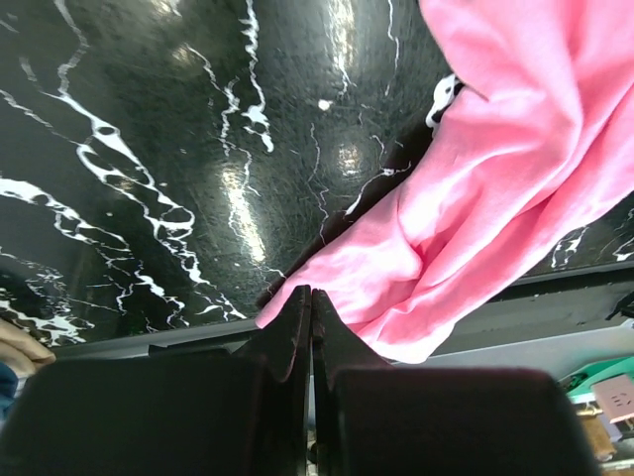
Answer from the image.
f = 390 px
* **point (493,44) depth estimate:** 6 inches.
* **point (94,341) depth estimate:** 13 inches.
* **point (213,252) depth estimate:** 10 inches.
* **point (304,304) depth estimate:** 5 inches.
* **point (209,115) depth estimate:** 7 inches.
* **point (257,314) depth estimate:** 13 inches.
